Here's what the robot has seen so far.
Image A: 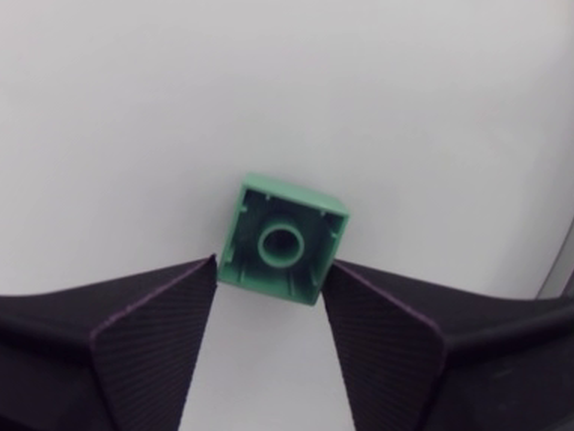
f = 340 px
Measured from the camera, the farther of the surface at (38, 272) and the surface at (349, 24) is the surface at (38, 272).
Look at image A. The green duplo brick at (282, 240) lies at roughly 10.5cm from the camera.
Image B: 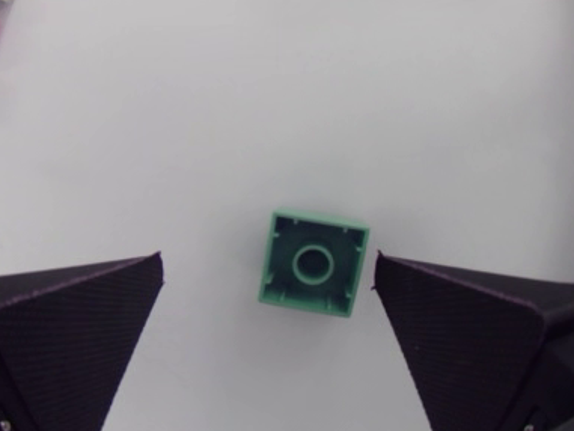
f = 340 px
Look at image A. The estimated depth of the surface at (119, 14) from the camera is 9.6cm.
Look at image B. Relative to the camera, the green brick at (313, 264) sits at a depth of 11.2cm.
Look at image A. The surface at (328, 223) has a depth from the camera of 10.1cm.
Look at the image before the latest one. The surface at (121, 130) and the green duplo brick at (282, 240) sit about 6.8cm from each other.
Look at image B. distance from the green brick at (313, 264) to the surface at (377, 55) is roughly 8.4cm
